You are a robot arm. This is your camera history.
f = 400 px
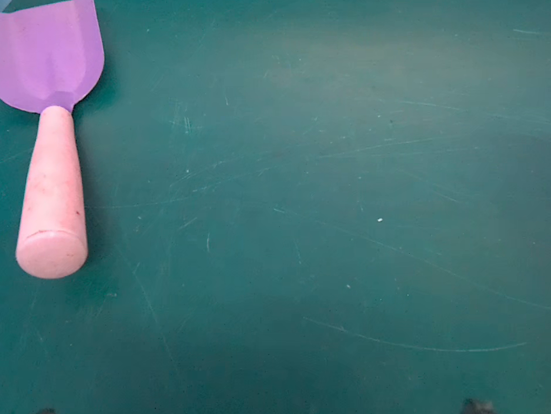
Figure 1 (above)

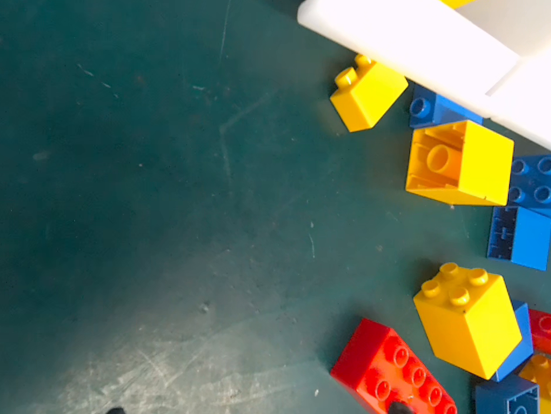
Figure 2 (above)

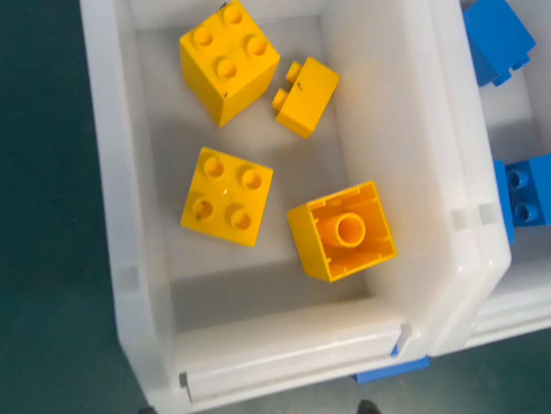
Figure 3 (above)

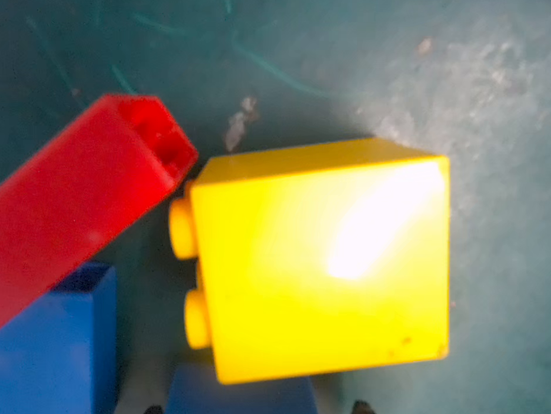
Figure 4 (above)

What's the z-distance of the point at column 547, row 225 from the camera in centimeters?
Around 9.6 cm
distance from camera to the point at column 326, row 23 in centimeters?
Around 8.1 cm
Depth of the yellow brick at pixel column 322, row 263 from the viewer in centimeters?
Around 6.2 cm
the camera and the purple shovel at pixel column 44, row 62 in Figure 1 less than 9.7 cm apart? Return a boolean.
False
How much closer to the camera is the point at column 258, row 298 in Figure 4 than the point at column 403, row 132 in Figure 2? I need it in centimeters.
14.4 cm
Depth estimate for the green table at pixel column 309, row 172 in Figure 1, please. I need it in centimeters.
Around 20.5 cm
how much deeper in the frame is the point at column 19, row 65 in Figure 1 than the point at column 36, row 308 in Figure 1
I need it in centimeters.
Around 4.9 cm
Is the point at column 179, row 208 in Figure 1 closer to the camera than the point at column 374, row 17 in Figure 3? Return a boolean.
False
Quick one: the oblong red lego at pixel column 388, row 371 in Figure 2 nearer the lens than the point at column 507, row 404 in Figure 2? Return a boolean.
True
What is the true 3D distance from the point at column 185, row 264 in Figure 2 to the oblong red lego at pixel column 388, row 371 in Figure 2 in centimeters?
Around 10.3 cm
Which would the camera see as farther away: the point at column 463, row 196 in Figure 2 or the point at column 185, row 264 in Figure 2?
The point at column 463, row 196 in Figure 2
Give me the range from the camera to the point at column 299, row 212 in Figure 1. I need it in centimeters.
Around 19.2 cm
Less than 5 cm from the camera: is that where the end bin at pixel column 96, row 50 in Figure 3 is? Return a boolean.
False
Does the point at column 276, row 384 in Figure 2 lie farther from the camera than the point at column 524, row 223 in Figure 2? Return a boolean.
False
